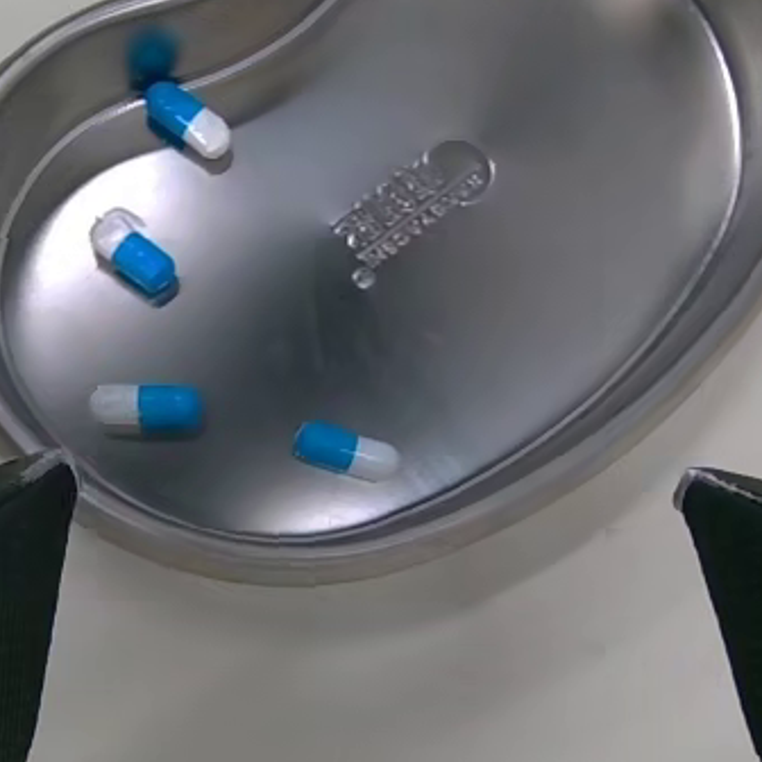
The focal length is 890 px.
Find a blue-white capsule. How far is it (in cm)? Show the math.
Pixel: (332, 447)
Edge pixels: (296, 436), (395, 469)
Apparent size = sqrt((395 - 296)**2 + (469 - 436)**2) = 104 px
True size ~ 1.9 cm
Distance from the camera = focal length * true size / apparent size = 890 * 1.9 / 104 = 16.3 cm
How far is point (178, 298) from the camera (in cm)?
16.5
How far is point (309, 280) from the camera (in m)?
0.169
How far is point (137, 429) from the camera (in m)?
0.157
